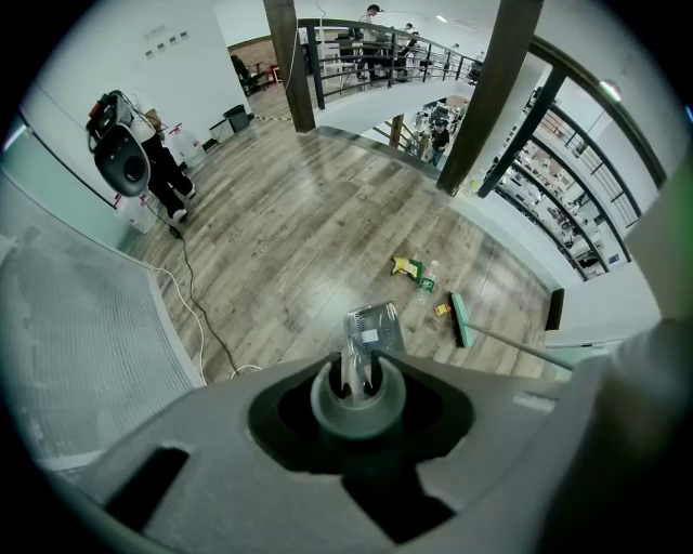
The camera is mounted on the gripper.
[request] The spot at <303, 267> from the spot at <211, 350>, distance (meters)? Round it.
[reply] 0.70 meters.
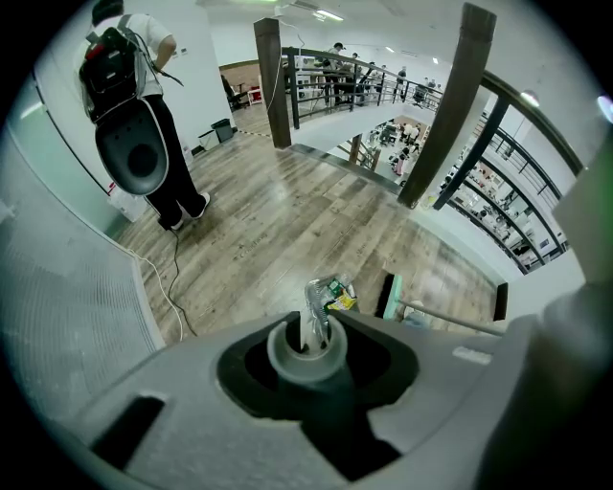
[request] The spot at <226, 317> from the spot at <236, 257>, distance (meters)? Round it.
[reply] 0.35 meters.
